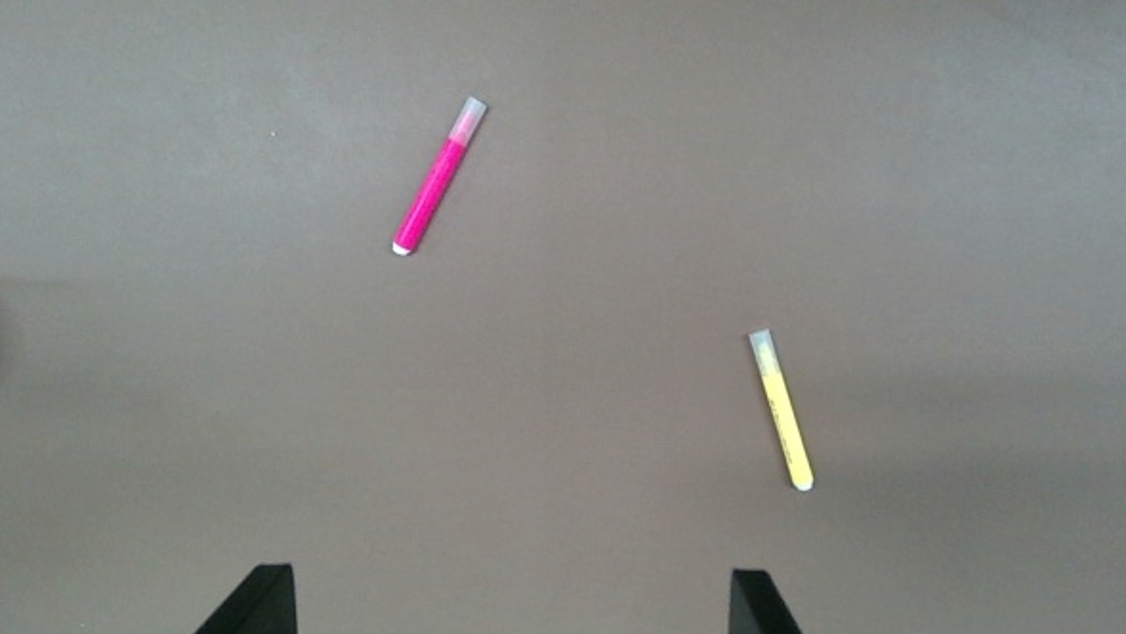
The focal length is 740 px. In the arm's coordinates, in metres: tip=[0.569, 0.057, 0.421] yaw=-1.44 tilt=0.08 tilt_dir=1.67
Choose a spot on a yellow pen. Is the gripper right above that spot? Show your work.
Yellow pen: pixel (762, 342)
Spot straight below the gripper: (594, 332)
Offset right in the picture ≈ 0.130 m
Offset up in the picture ≈ -0.009 m
Picture right, in the arm's axes = (cos(yaw), sin(yaw)) = (cos(-1.44), sin(-1.44)) = (0.130, -0.991)
Picture up, in the arm's axes = (-sin(yaw), cos(yaw)) = (0.991, 0.130)
Move = offset right × picture right + offset up × picture up = 0.130 × (0.130, -0.991) + (-0.009) × (0.991, 0.130) = (0.008, -0.130) m
Goal = tip + move = (0.569, 0.057) + (0.008, -0.130) = (0.577, -0.073) m
Distance to move = √(0.008² + (-0.130)²) = 0.130 m
Lined up (within 0.02 m)? 0.130 ≥ 0.02, so no
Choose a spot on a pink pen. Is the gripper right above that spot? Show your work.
Pink pen: pixel (447, 161)
Spot straight below the gripper: (594, 332)
Offset right in the picture ≈ -0.110 m
Offset up in the picture ≈ 0.135 m
Picture right, in the arm's axes = (cos(yaw), sin(yaw)) = (cos(-1.44), sin(-1.44)) = (0.130, -0.991)
Picture up, in the arm's axes = (-sin(yaw), cos(yaw)) = (0.991, 0.130)
Move = offset right × picture right + offset up × picture up = -0.110 × (0.130, -0.991) + 0.135 × (0.991, 0.130) = (0.119, 0.127) m
Goal = tip + move = (0.569, 0.057) + (0.119, 0.127) = (0.688, 0.184) m
Distance to move = √(0.119² + 0.127²) = 0.174 m
Lined up (within 0.02 m)? 0.174 ≥ 0.02, so no
